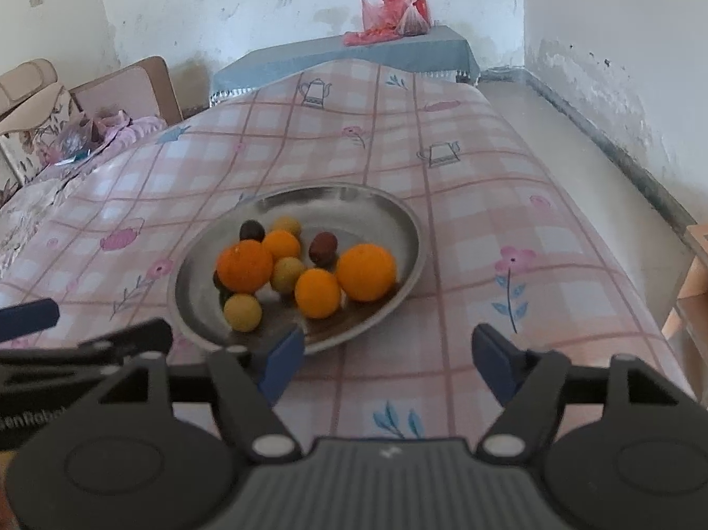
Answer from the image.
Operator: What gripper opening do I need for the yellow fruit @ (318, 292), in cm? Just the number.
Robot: 3.2
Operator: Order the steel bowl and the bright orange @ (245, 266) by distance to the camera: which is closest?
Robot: bright orange
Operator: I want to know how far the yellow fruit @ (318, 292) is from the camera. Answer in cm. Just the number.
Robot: 25.7
